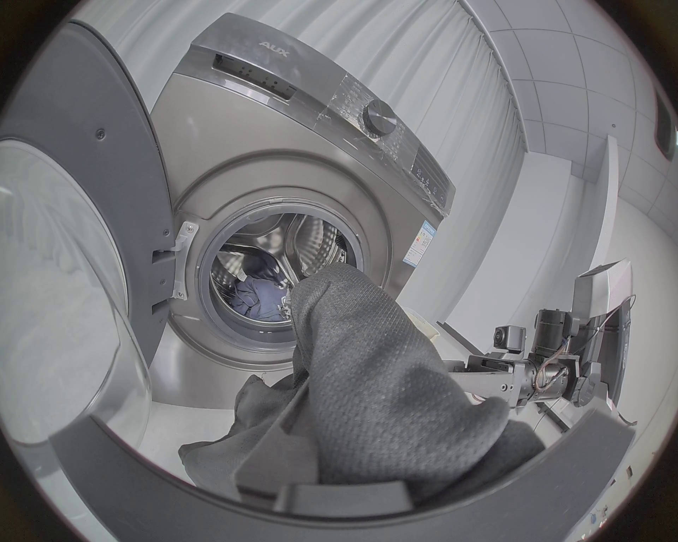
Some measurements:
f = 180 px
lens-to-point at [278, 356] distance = 399 millimeters
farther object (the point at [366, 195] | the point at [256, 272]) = the point at [256, 272]
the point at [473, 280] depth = 2070 millimeters
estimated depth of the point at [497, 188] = 1491 millimeters
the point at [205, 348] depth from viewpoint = 303 millimeters
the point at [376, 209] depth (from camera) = 329 millimeters
